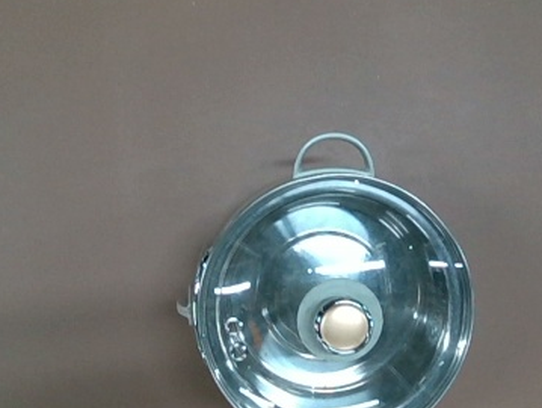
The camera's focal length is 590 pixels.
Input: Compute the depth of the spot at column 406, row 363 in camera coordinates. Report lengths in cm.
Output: The camera is 54.2 centimetres from the spot at column 406, row 363.
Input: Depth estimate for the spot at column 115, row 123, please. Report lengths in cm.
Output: About 62.8 centimetres from the camera.
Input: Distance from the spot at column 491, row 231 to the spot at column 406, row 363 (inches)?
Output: About 7.3 inches, straight-line.
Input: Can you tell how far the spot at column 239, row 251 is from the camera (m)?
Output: I'd say 0.538 metres.
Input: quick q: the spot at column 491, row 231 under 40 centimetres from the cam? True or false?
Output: False.
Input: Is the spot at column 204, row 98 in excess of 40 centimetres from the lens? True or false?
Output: True.
